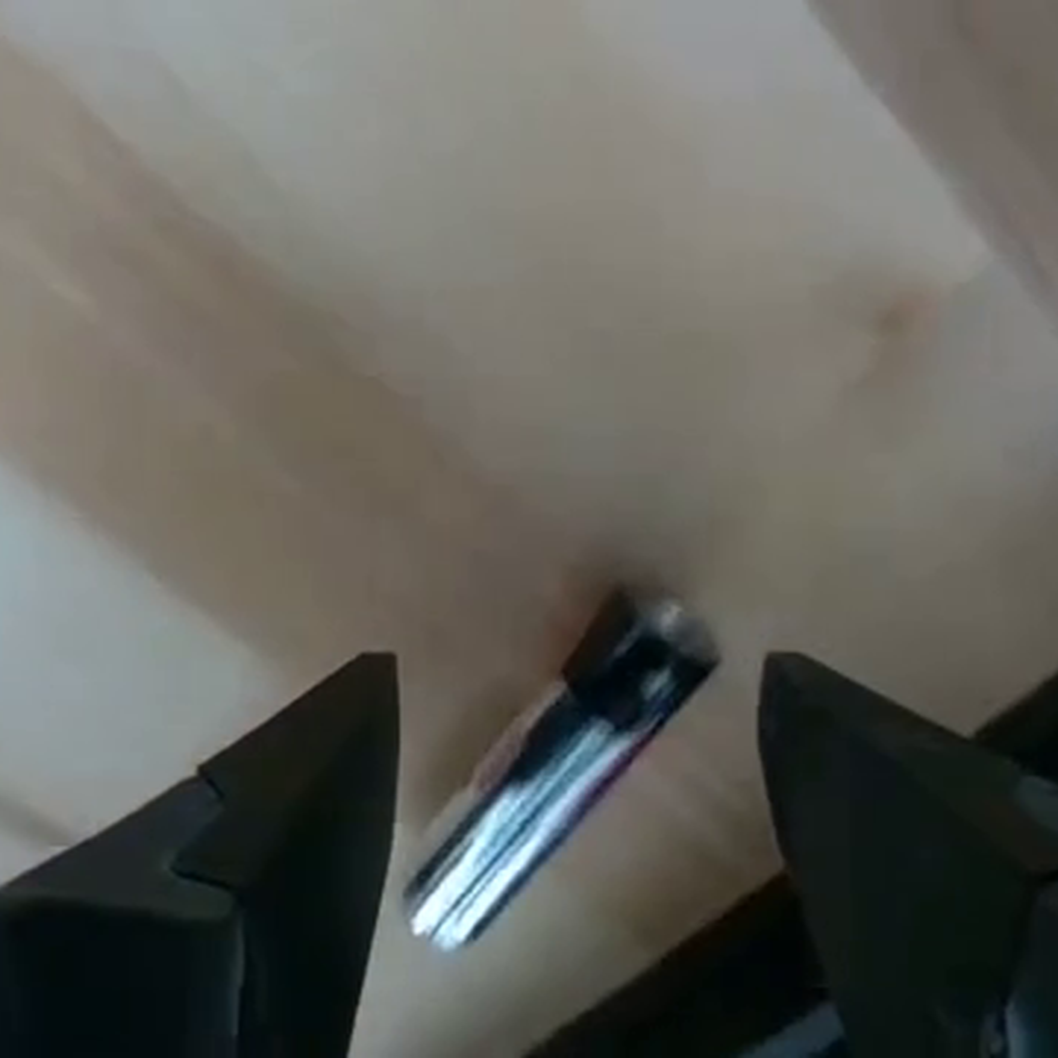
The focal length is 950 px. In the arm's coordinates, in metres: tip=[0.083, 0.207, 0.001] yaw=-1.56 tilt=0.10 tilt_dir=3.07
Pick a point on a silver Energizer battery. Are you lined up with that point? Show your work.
Silver Energizer battery: at (639, 665)
Where the gripper would land: (579, 694)
Offset right in the picture ≈ 0.007 m
Offset up in the picture ≈ 0.004 m
Picture right, in the arm's axes = (cos(yaw), sin(yaw)) = (cos(-1.56), sin(-1.56)) = (0.011, -1.000)
Picture up, in the arm's axes = (-sin(yaw), cos(yaw)) = (1.000, 0.011)
Move = offset right · picture right + offset up · picture up = 0.007 · (0.011, -1.000) + 0.004 · (1.000, 0.011) = (0.004, -0.007) m
Target = tip + move = (0.083, 0.207) + (0.004, -0.007) = (0.087, 0.200) m
Length of the move = √(0.004² + (-0.007)²) = 0.008 m
Lined up (within 0.02 m)? 0.008 < 0.02, so yes
